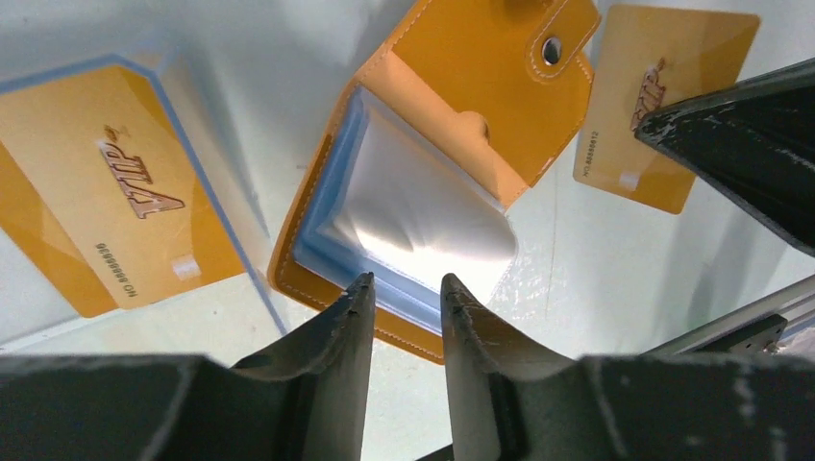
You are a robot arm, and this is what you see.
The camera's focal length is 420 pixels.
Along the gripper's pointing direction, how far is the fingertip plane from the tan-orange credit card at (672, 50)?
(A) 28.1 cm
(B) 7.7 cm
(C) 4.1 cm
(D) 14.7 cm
(B)
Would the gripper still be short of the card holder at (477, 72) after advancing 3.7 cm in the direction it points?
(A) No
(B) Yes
(B)
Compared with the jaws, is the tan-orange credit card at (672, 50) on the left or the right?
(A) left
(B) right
(B)
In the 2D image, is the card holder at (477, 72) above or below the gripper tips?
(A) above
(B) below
(A)
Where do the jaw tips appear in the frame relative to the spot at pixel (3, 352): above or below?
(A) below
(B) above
(B)
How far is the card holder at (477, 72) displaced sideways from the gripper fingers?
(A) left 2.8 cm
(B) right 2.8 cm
(B)
